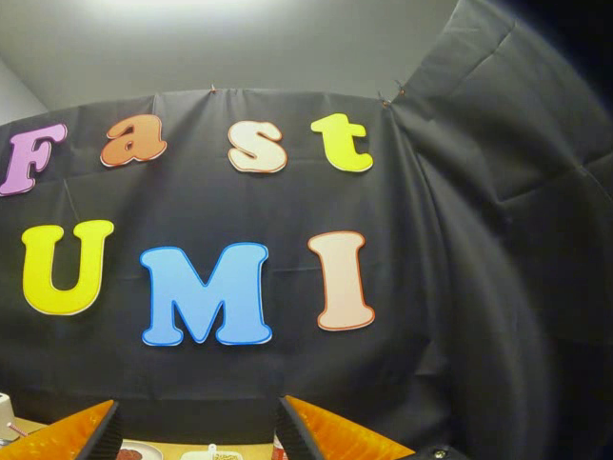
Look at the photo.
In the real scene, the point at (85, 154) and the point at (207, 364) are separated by 0.88 meters, point to point.
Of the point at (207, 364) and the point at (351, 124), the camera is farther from the point at (351, 124).
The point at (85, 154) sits 0.81 meters from the camera.
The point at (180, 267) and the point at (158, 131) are 0.54 meters apart.
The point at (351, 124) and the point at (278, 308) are 0.79 meters apart.
